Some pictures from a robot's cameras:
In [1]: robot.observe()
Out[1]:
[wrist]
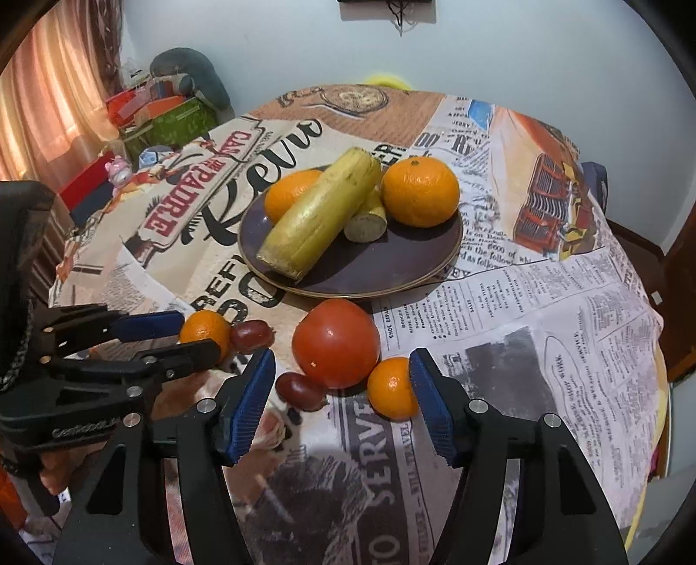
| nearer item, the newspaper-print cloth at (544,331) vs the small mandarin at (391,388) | The small mandarin. |
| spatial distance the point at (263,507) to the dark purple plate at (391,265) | 0.18 metres. |
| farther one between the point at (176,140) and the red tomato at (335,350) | The point at (176,140). |
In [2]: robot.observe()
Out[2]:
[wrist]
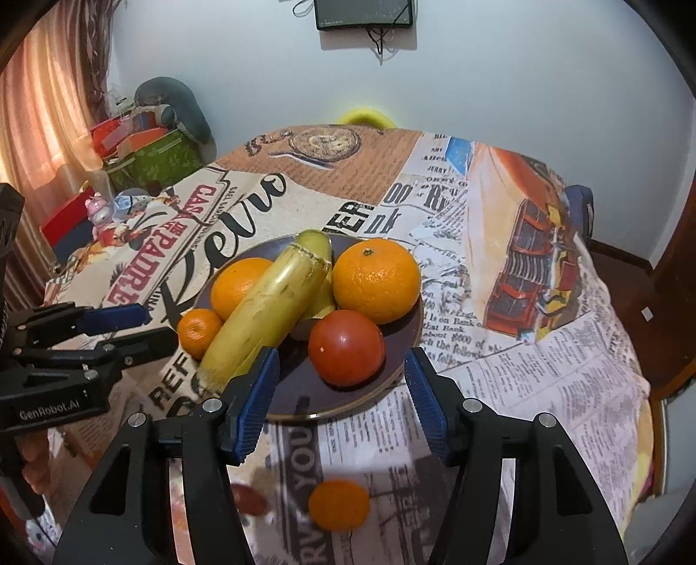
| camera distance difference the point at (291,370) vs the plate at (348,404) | 0.04 metres. |
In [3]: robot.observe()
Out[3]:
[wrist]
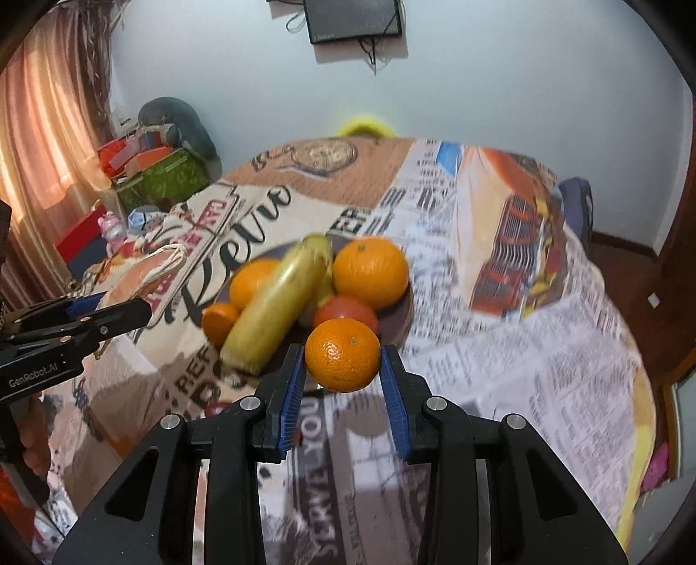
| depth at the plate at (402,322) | 0.21 metres. |
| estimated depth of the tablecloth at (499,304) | 0.22 metres. |
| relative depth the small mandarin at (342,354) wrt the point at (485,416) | -0.05 metres. |
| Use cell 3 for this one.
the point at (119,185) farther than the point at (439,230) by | 0.77 metres. |
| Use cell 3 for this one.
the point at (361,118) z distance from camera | 1.08 metres. |
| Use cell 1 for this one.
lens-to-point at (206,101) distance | 1.10 metres. |
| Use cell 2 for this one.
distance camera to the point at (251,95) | 1.05 metres. |
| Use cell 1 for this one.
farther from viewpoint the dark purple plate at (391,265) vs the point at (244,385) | The dark purple plate at (391,265). |
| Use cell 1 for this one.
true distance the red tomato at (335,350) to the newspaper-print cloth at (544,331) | 0.15 metres. |
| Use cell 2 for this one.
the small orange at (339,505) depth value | 0.11 metres. |
